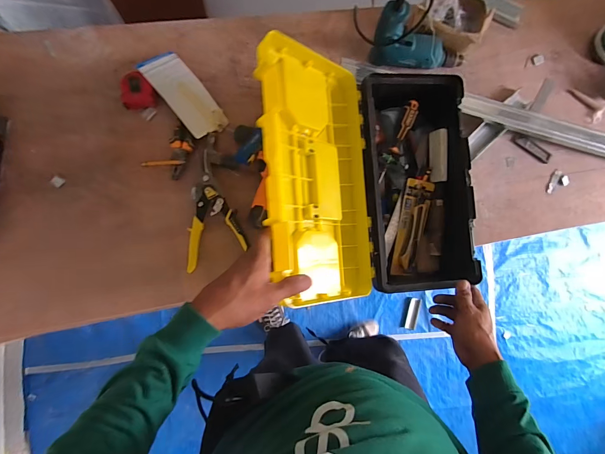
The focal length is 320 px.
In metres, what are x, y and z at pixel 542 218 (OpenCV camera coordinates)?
(0.579, -0.019, 0.755)

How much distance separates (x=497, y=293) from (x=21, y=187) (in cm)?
169.0

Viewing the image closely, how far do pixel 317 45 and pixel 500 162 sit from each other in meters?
0.507

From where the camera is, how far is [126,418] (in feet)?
1.023

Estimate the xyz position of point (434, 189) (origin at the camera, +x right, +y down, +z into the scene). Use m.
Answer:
(0.275, -0.076, 0.661)

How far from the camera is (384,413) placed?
1.071ft

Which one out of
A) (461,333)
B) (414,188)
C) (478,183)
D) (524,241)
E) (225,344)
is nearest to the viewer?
(461,333)

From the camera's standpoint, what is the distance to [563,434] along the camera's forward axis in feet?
4.472

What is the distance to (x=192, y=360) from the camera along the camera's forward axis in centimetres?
35.2

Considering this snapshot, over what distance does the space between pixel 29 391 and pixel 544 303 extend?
2185mm

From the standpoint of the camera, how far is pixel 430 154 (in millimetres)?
664

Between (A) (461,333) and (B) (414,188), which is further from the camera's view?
(B) (414,188)

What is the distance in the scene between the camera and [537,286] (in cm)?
144.3

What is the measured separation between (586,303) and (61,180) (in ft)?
6.640

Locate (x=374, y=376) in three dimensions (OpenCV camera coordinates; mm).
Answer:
(99, 205, 421)

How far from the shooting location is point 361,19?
0.744 m

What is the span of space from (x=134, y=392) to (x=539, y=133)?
94.1 cm

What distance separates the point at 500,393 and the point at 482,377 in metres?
0.032

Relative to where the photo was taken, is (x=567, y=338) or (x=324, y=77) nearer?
(x=324, y=77)

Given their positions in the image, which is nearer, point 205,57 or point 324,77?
point 324,77

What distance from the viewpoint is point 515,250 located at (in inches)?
57.30

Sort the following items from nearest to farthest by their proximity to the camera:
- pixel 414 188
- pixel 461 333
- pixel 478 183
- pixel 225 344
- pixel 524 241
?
pixel 461 333
pixel 414 188
pixel 478 183
pixel 225 344
pixel 524 241

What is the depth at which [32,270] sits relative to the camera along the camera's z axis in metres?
0.622
